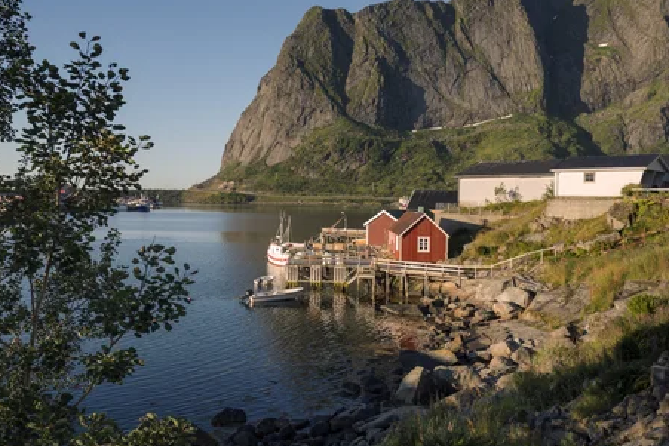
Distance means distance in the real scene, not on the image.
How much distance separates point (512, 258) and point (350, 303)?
45.3ft

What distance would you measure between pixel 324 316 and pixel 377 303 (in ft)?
21.9

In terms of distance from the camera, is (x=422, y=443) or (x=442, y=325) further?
(x=442, y=325)

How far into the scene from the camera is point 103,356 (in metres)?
5.84

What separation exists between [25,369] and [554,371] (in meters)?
15.9

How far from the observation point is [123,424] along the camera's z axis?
69.9 feet

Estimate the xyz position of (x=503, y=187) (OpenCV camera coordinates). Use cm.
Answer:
(1812, -385, 5773)

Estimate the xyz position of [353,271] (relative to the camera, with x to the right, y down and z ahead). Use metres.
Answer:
(1.83, 4.74, 51.68)

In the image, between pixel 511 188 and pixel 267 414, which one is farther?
pixel 511 188

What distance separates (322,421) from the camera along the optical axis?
21.0 metres

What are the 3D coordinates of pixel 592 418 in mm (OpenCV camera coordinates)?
(5802, 4407, 12358)

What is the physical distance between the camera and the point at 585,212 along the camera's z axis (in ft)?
147

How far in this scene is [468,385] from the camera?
22.1 meters

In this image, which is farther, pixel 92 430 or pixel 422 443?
pixel 422 443

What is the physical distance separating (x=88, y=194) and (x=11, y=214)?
33.5 inches

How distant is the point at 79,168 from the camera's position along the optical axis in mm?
6061

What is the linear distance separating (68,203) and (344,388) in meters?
21.2

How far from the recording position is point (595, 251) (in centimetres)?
3681

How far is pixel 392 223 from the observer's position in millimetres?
57943

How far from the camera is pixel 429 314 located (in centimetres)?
4028

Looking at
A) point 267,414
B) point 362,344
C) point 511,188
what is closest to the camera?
point 267,414

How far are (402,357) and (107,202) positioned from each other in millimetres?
24635

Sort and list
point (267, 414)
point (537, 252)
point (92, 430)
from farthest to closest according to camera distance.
point (537, 252), point (267, 414), point (92, 430)
